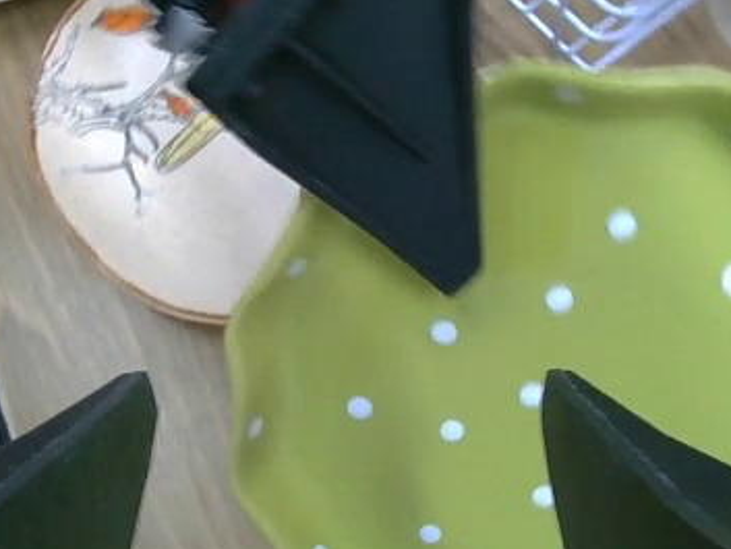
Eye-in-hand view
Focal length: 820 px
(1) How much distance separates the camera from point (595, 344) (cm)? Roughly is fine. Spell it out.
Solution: twenty-two centimetres
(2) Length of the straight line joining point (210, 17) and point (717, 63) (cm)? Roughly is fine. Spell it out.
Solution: twenty-nine centimetres
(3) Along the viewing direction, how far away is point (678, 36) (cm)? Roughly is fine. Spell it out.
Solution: thirty-nine centimetres
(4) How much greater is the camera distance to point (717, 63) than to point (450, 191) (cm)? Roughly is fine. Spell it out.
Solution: nineteen centimetres
